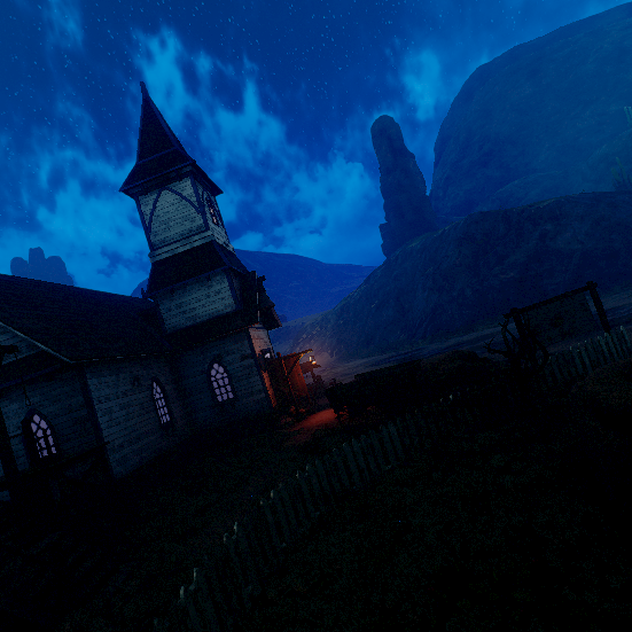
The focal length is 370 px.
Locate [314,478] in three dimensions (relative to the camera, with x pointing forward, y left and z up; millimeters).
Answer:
(6814, 23, -3069)

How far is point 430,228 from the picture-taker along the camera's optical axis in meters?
72.5

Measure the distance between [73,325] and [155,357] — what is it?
138 inches

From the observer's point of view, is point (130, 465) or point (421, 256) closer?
point (130, 465)

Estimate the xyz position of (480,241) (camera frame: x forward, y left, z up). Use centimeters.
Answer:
(4363, -1905, 861)

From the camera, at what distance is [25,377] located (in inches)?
438

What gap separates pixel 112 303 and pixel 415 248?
4750 cm

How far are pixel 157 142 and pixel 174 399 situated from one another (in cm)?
1331

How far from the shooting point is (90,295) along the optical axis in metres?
19.6

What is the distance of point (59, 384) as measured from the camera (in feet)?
37.8

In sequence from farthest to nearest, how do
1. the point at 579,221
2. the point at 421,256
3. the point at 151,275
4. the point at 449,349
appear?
the point at 421,256 → the point at 579,221 → the point at 449,349 → the point at 151,275

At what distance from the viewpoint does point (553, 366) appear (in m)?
9.47

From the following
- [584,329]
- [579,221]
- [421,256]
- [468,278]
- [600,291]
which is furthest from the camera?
[421,256]

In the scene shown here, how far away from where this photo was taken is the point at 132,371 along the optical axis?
14.1 meters

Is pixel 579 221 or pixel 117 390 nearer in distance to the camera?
pixel 117 390

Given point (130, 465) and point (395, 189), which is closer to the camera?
point (130, 465)

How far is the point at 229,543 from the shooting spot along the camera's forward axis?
16.1ft

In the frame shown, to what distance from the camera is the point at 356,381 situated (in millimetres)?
11841

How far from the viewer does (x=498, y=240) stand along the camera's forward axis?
136 ft

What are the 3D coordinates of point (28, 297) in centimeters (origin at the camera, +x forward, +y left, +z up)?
(1420, 1140, 72)

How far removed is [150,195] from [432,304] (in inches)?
1314

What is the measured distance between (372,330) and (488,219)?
20496 mm

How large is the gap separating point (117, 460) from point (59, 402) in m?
2.66
